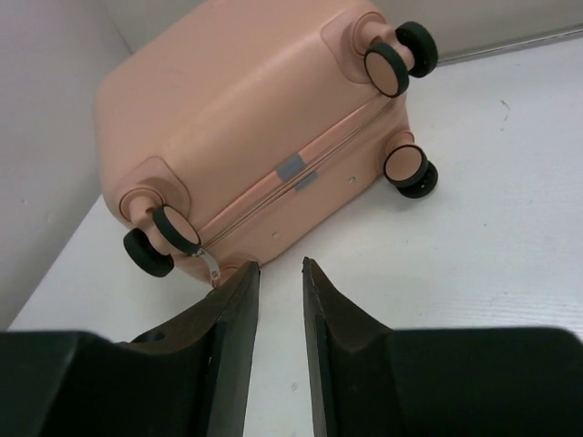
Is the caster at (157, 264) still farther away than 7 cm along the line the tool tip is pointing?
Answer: yes
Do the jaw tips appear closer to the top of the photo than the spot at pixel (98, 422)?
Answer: yes
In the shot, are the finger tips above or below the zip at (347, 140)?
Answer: below
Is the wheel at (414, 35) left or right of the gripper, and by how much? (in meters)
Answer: 0.118 m to the right
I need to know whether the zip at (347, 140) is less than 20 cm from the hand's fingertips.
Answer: no
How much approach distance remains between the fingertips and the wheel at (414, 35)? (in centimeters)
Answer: 26.2 cm
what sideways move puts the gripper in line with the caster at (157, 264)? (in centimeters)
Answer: 12.1 cm to the left
